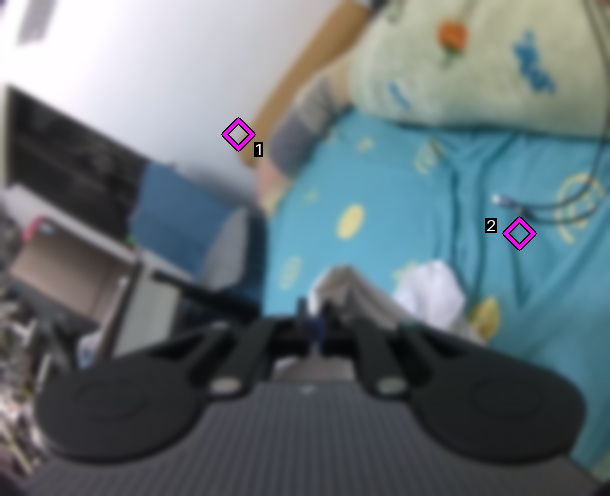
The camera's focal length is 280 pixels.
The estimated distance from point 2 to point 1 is 124 cm.
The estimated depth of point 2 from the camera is 26 cm.
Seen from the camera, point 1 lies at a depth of 125 cm.
